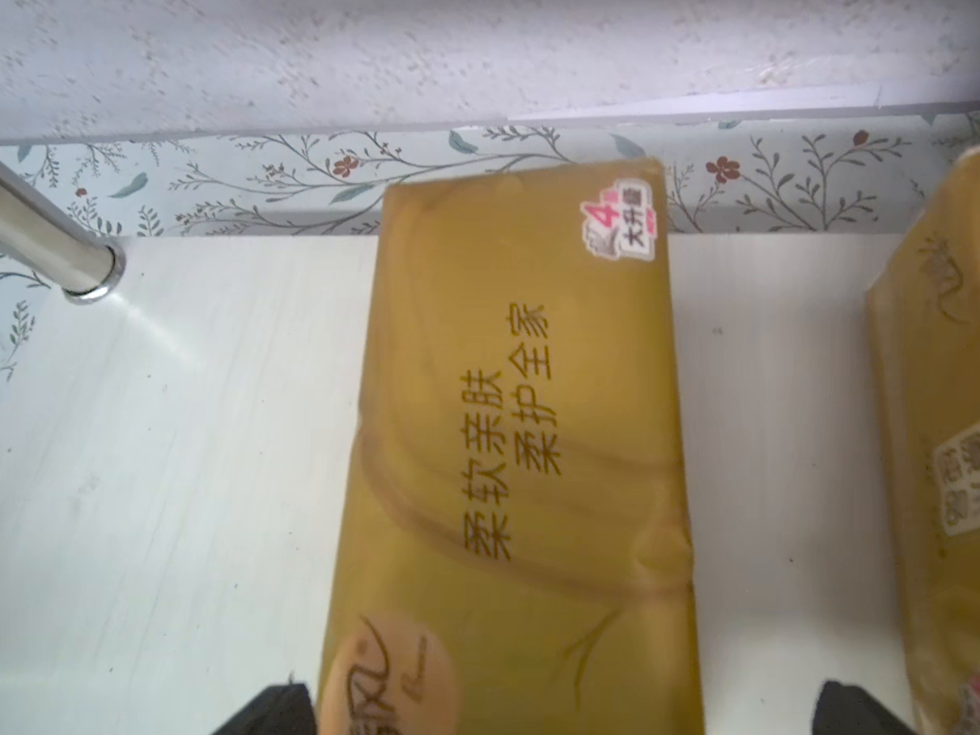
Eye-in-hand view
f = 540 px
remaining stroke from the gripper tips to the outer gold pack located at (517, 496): 0.034 meters
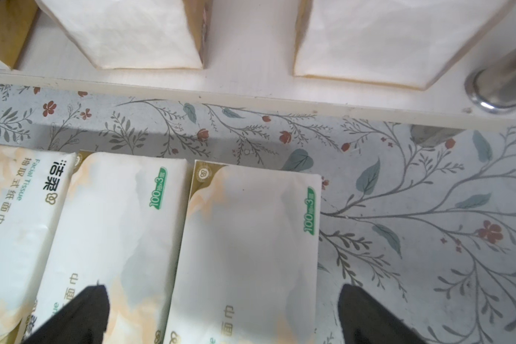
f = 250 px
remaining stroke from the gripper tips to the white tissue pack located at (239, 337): 0.021 meters
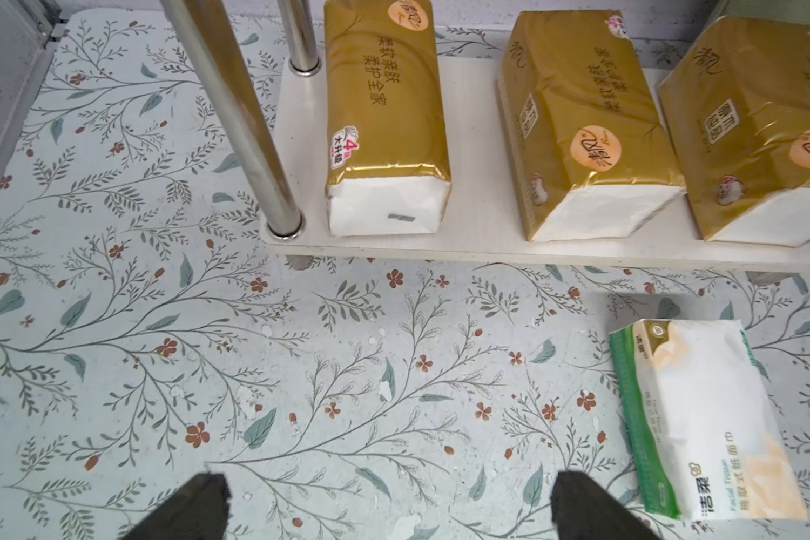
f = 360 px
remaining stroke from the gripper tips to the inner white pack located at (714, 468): 0.107 meters
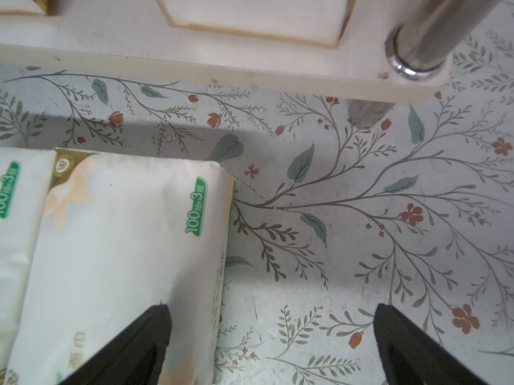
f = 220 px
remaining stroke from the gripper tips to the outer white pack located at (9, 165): 0.047 meters
